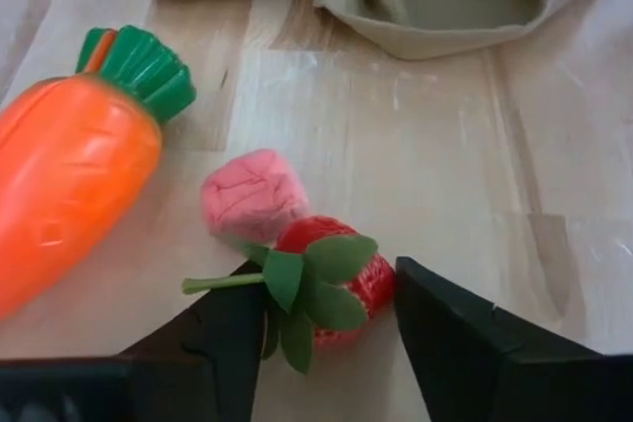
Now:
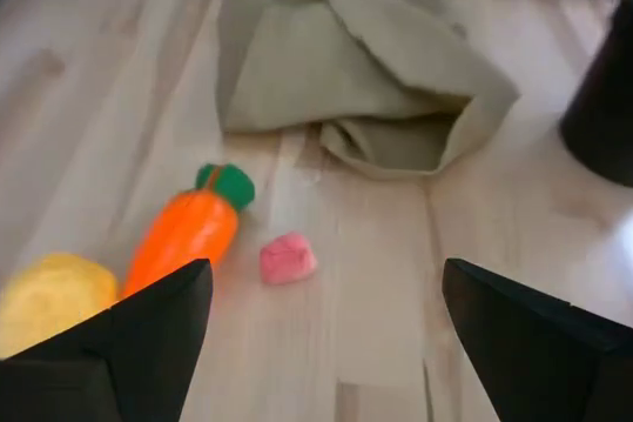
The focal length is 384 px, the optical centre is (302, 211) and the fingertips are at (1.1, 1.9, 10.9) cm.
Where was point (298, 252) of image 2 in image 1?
[272, 181]
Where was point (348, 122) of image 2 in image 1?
out of view
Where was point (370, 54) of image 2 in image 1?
out of view
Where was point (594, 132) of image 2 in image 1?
out of view
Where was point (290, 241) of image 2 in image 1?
[256, 164]
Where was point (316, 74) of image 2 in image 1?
out of view
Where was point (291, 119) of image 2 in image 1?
out of view
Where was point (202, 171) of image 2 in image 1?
[87, 41]
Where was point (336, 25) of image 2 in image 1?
out of view
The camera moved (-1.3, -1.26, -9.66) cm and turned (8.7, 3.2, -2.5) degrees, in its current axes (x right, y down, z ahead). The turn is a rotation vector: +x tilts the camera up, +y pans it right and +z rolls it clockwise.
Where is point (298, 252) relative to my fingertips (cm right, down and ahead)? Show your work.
In image 1: (272, 181)
Lens distortion: small
Corrected for the turn = (272, 181) rotated by (-8.7, -3.2, 2.5) degrees = (250, 238)
Disparity in x = 250 - 298 = -48 px
Pixels from centre = 250 - 302 = -52 px
Depth = (focal length × move right - pixels from centre × move ahead) / disparity = (384 × (-1.3) - (-52) × (-9.66)) / (-48) = (-499.2 - 502.32) / (-48) = -1001.52 / (-48) = 20.9 cm
Right of the camera = (x - centre x) × depth / focal length = (298 - 302) × 20.9 / 384 = -0.2 cm
Down from the camera = (y - centre y) × depth / focal length = (252 - 211) × 20.9 / 384 = 2.2 cm
From the fingertips = (right, down, depth) - fingertips = (-0.2, 2.2, 20.9) - (1.1, 1.9, 10.9) = (-1.3, 0.3, 10.0) cm
Between the fingers? no
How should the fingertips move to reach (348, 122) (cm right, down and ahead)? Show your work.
In image 1: out of view, so can't triangulate
Estimated depth ≈ 25.8 cm
Right of the camera = (x - centre x) × depth / focal length = (348 - 302) × 25.8 / 384 = 3.1 cm
Down from the camera = (y - centre y) × depth / focal length = (122 - 211) × 25.8 / 384 = -6.0 cm
From the fingertips = (right, down, depth) - fingertips = (3.1, -6.0, 25.8) - (1.1, 1.9, 10.9) = (2.0, -7.9, 14.9) cm
Between the fingers? no
